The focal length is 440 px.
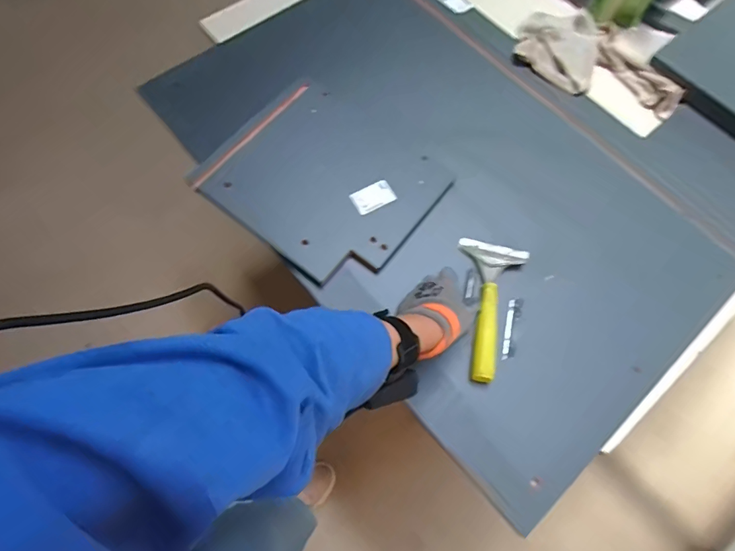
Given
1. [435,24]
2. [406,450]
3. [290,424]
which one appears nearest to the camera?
[290,424]

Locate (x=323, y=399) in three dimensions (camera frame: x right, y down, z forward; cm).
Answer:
(-3.3, 9.3, 33.2)

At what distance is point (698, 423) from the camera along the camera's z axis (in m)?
1.323

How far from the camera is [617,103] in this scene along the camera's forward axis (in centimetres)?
83.7

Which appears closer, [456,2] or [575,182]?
[575,182]

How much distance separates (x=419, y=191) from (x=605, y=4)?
54.5cm

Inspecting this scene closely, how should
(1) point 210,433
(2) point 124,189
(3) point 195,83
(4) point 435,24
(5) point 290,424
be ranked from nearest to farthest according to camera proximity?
(1) point 210,433 < (5) point 290,424 < (4) point 435,24 < (3) point 195,83 < (2) point 124,189

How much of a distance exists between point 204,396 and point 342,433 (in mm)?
1008

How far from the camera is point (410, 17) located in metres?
0.792

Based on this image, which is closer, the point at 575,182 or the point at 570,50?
the point at 575,182

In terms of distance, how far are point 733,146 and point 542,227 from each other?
417mm

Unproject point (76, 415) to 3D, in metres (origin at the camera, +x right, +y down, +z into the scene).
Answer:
(-0.127, 0.061, 0.194)

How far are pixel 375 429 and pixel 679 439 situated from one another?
0.929 m

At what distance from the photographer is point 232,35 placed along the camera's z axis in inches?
32.48

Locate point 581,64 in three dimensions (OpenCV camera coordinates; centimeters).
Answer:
(39.9, -39.4, 82.5)

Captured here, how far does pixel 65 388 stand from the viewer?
8.32 inches

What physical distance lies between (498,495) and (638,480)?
105.9cm

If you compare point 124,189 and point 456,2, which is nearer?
point 456,2

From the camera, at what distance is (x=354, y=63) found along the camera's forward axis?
78.6 centimetres

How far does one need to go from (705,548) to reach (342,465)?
105.0 cm

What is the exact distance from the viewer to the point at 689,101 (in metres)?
0.823

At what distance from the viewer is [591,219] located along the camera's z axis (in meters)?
0.705

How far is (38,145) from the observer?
851 mm
